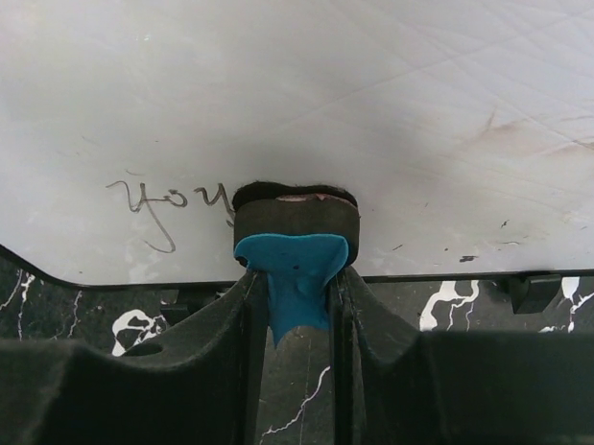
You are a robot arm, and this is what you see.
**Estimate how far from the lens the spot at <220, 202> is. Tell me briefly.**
That's 13.3cm.

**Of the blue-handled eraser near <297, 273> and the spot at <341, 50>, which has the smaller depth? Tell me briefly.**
The spot at <341, 50>.

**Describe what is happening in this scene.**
A dark gripper is holding an eraser with a blue part against a whiteboard. There is dark handwriting on the board just to the left of the eraser, along with faint smudges elsewhere. The board rests on a dark surface with white marble-like veins.

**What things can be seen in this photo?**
Whiteboard, eraser, gripper fingers, handwriting, dark marbled surface

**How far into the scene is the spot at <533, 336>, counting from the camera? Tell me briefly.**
I'd estimate 3.3cm.

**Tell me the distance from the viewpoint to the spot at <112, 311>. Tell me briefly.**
I'd say 21.9cm.

